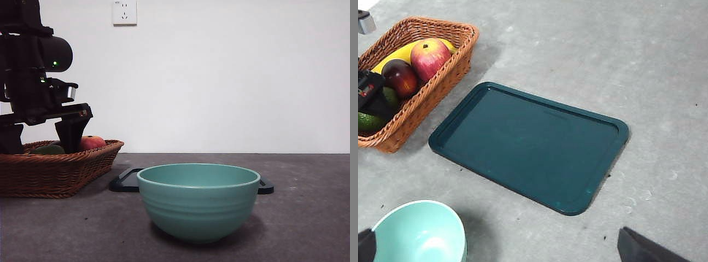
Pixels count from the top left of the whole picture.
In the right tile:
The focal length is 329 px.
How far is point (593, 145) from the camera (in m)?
0.448
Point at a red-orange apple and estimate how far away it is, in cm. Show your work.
Pixel: (430, 57)
Edge pixels: (414, 70), (442, 40)
Apparent size = √((442 - 414)² + (70 - 40)²) = 41 px
Actual size ≈ 6.7 cm
Depth = focal length × actual size / apparent size = 329 × 6.7 / 41 = 53.8 cm
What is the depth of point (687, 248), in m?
0.350
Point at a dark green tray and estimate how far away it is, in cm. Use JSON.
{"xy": [531, 142], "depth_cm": 47.5}
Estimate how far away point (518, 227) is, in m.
0.405
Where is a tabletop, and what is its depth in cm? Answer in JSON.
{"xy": [666, 131], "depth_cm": 44.1}
